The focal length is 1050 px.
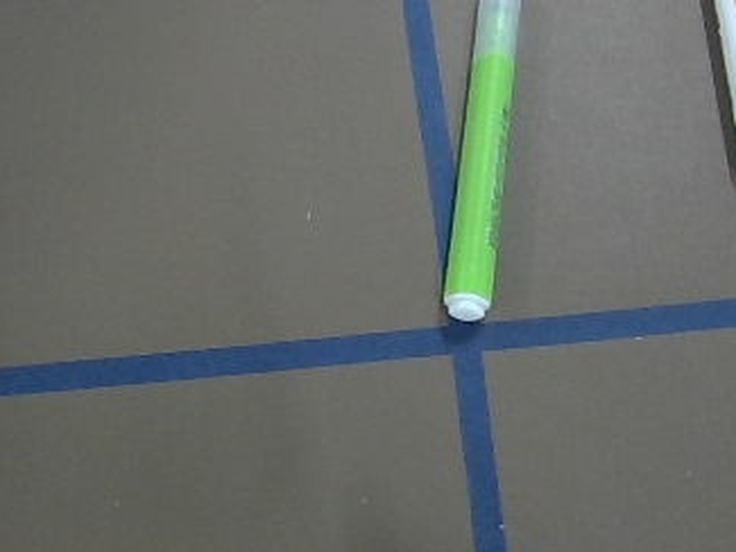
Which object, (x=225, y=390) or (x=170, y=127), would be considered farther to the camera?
(x=170, y=127)

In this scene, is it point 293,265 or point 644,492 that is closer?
point 644,492

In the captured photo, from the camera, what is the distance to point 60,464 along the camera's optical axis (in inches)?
12.62

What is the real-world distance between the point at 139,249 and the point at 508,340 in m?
0.122

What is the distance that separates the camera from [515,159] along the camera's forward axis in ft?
1.104

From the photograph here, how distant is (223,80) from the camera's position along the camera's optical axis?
0.356m

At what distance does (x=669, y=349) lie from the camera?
0.313m

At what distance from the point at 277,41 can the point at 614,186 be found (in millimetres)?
123

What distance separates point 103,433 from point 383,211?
11.1 cm

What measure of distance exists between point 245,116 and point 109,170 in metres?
0.049

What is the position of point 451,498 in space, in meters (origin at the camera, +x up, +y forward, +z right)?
(-0.065, 0.306, 0.024)

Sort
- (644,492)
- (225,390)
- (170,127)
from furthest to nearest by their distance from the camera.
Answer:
(170,127) → (225,390) → (644,492)

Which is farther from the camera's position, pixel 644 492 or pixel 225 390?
pixel 225 390

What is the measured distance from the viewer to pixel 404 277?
1.076ft

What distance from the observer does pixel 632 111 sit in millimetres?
338

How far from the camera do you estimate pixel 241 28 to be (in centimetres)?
36.2

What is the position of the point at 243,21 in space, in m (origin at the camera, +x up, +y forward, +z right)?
(0.088, 0.363, -0.043)

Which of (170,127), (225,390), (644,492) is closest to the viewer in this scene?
(644,492)

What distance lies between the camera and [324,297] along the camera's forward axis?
328 millimetres

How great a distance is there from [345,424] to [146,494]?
63mm

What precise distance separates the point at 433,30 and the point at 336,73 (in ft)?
0.118

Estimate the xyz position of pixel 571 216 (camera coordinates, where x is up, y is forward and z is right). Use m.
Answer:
(0.019, 0.329, 0.064)

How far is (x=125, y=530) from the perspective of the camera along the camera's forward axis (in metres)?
0.312
